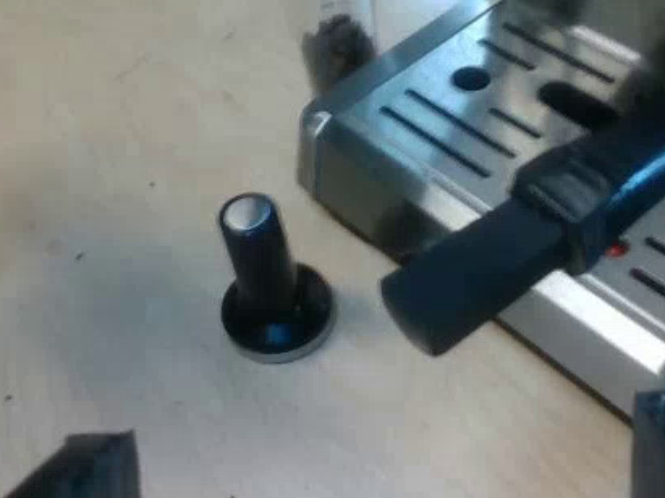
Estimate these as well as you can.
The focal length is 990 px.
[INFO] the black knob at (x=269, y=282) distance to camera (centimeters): 40.9
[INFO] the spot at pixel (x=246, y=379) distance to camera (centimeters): 42.7
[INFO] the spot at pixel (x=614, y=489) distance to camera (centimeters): 37.1
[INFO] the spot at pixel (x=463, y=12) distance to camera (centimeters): 48.8
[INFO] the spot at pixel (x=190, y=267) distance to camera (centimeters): 47.5
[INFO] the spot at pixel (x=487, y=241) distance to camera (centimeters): 25.2
